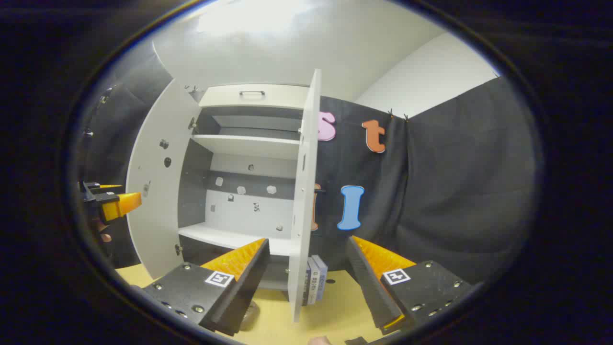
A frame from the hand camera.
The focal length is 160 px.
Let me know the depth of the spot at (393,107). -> 129.8 cm from the camera.
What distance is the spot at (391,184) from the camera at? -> The spot at (391,184) sits about 94.8 cm away.
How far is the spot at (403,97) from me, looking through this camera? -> Roughly 115.1 cm from the viewpoint.
